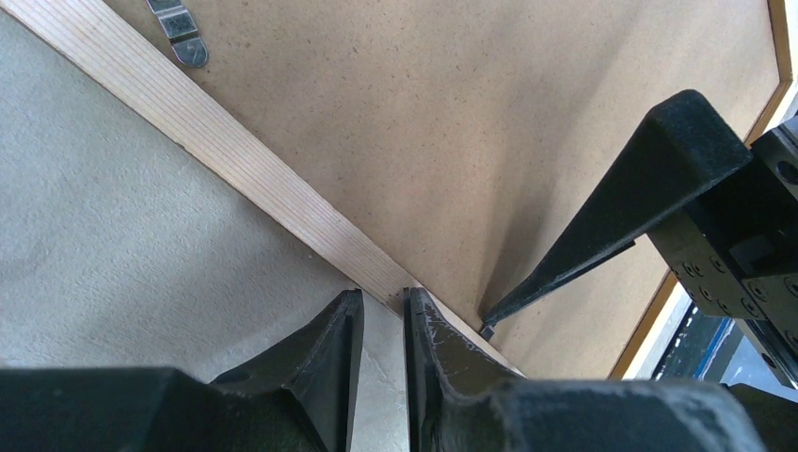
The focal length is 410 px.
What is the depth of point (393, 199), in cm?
15.1
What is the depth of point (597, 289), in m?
0.234
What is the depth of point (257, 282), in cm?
13.9
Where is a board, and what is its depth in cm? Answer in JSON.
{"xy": [423, 123], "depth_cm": 15.1}
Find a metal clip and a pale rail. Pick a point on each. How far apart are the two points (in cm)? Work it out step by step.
Metal clip: pixel (180, 32), depth ≈ 10.5 cm
Pale rail: pixel (235, 160), depth ≈ 11.1 cm
Difference in the image plane ≈ 3.5 cm
Depth difference = 11.1 − 10.5 = 0.6 cm
Distance = √(difference in the image plane² + depth difference²) = √(3.5² + 0.6²) = 3.6 cm
